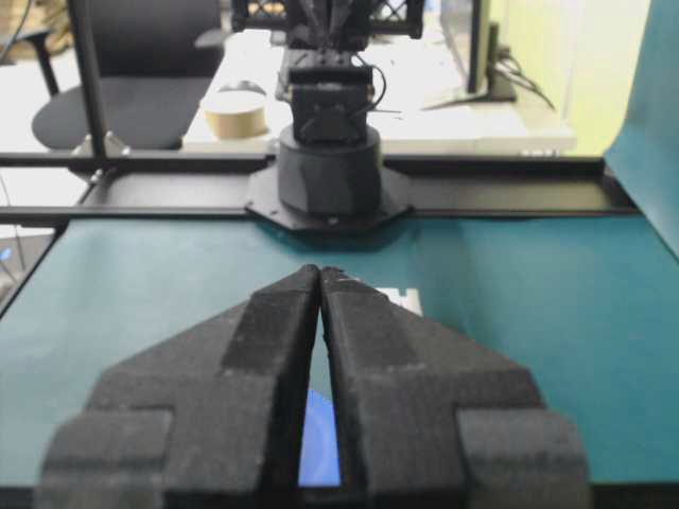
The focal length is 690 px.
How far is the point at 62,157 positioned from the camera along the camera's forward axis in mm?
789

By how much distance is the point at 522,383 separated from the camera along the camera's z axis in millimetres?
86

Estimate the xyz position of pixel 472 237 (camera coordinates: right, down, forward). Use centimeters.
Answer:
(12.9, -2.6, 64.9)

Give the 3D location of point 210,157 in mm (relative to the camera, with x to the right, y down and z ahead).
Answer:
(-144, -124, 796)

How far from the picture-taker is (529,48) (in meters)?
1.548

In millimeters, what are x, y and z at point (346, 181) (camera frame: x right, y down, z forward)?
(10, -75, 620)

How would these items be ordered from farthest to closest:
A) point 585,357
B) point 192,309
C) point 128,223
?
point 128,223
point 192,309
point 585,357

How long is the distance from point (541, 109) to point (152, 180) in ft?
2.227

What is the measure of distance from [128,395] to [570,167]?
2.500 ft

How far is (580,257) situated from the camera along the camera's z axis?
622mm

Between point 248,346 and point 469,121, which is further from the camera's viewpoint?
point 469,121

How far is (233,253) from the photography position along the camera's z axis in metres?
0.631

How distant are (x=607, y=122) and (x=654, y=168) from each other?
58.7cm

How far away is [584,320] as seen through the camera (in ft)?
1.758

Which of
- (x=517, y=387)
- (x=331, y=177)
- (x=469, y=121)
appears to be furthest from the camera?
(x=469, y=121)

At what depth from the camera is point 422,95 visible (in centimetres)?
117.5

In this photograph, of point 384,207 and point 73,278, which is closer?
point 73,278

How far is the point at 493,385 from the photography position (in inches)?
3.37

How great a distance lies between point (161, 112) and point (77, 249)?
1190 mm

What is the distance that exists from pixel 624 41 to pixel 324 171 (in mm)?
762

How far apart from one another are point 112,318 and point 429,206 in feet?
1.077

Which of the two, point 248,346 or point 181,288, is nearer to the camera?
point 248,346

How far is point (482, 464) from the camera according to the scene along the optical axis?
0.254ft
